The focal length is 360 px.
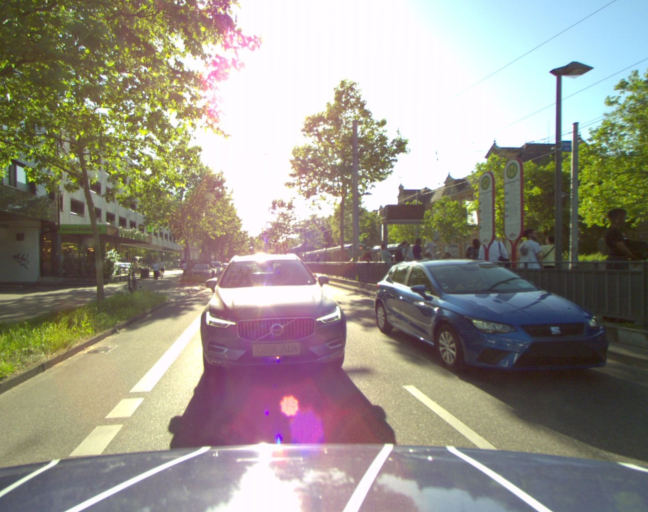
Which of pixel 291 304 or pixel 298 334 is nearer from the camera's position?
pixel 298 334

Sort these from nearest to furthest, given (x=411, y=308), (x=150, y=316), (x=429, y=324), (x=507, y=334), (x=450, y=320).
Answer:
(x=507, y=334), (x=450, y=320), (x=429, y=324), (x=411, y=308), (x=150, y=316)

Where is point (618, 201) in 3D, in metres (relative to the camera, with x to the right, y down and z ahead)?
(20.61, -3.86, 29.37)

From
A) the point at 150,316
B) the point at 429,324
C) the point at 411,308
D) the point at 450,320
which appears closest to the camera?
the point at 450,320

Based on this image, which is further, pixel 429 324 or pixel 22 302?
pixel 22 302

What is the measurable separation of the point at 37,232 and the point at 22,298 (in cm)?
1089

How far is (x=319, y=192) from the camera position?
2444 centimetres

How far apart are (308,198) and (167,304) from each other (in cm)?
1453

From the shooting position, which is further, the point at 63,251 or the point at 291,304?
the point at 63,251

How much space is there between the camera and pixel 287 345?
4.12 metres

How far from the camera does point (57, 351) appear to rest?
18.0ft

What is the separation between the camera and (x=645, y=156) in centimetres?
2733

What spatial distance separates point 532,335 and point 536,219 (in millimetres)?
48834

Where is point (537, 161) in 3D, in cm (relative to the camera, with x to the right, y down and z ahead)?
(3011, -1358, 5774)

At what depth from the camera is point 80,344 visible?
6.23 metres

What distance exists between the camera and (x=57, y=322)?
7.75m

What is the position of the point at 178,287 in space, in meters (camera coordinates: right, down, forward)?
(-9.58, 2.01, 21.85)

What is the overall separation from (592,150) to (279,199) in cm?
3867

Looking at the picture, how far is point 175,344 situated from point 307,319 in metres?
3.95

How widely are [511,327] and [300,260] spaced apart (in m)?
34.8

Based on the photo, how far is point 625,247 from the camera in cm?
624

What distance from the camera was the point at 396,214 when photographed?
16068mm

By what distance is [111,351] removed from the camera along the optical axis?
638 centimetres
